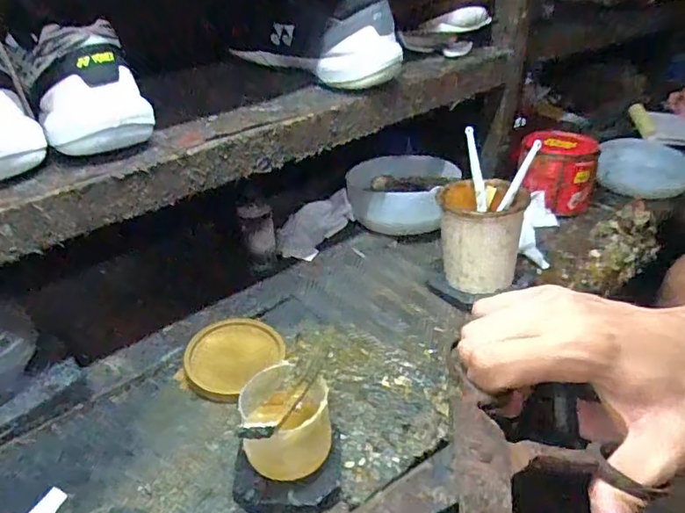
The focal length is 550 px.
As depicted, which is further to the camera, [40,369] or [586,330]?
[40,369]

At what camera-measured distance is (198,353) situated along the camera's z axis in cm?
54.4

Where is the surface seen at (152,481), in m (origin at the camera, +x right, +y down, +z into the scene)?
(-0.151, 0.179, 0.439)

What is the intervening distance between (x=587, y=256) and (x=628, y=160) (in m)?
0.38

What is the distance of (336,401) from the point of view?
502mm

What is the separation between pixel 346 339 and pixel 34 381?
288 mm

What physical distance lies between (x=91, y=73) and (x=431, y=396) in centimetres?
38.7

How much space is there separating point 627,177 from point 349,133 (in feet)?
1.85

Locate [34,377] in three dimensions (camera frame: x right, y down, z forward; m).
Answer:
(-0.268, 0.105, 0.480)

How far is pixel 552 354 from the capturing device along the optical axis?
0.26 meters

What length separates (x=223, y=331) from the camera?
1.856 ft

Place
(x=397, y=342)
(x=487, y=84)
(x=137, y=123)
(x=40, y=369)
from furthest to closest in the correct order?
(x=487, y=84), (x=397, y=342), (x=40, y=369), (x=137, y=123)

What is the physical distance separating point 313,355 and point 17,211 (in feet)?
0.78

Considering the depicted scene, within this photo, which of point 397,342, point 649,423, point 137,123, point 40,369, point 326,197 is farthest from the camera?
point 326,197

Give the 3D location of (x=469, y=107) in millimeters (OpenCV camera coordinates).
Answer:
(169, -198, 734)

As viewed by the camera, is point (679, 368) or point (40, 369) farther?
point (40, 369)

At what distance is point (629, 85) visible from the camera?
127.2cm

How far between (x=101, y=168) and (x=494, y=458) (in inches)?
14.21

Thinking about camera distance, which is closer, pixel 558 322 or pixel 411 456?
pixel 558 322

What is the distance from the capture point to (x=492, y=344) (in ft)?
0.90

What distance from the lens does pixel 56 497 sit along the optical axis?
42.3 centimetres

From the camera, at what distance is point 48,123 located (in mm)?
423

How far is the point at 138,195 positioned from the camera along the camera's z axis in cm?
44.6
